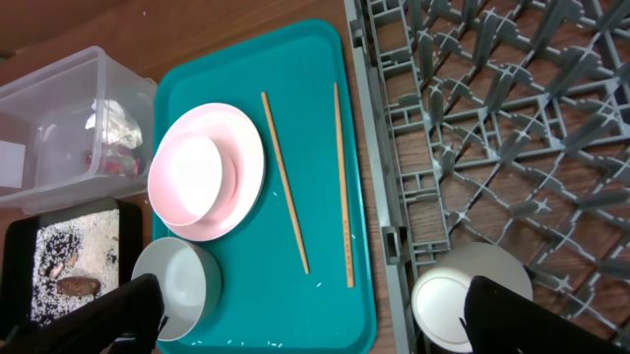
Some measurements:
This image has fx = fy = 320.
<question>How far is the surface at (131, 292) away from the surface at (384, 303)?</question>
<answer>Around 29.6 cm, point to point.</answer>
<question>Looking at this photo, is the surface at (78, 229) or the surface at (384, 303) farther from where the picture was taken?</question>
<answer>That would be the surface at (78, 229).</answer>
<question>What's the camera-distance offset of the surface at (282, 26) beyond the surface at (131, 292)?</question>
<answer>Something like 36.8 cm.</answer>
<question>So how far is the surface at (454, 29) from the surface at (275, 191)?</question>
<answer>Around 27.0 cm, point to point.</answer>
<question>Given 20 cm, is the surface at (454, 29) nearer the camera than that?</question>
<answer>No.</answer>
<question>What's the camera's distance to the surface at (275, 191)?</question>
<answer>Depth: 40.3 cm.</answer>
<question>Looking at this photo, what's the depth of the surface at (520, 50)?</question>
<answer>That's 32.4 cm.</answer>
<question>For the log: distance between the surface at (520, 50) and the surface at (78, 229)?</question>
<answer>My estimate is 67.3 cm.</answer>
